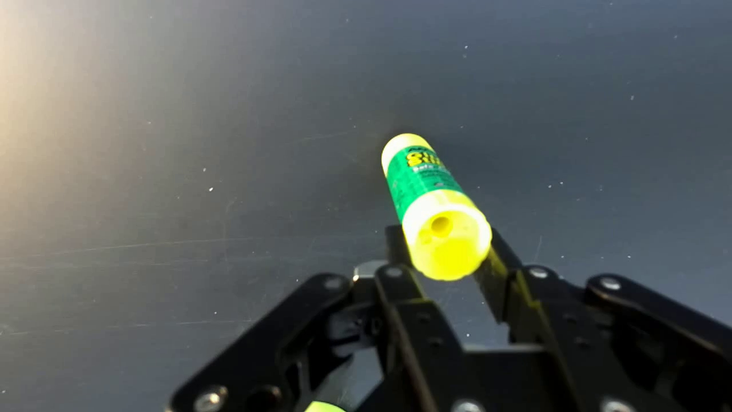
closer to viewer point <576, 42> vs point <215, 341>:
point <576, 42>
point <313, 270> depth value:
29.3 centimetres
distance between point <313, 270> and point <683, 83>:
26.1 centimetres
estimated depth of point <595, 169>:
27.4 centimetres
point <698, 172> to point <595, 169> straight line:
7.2 centimetres
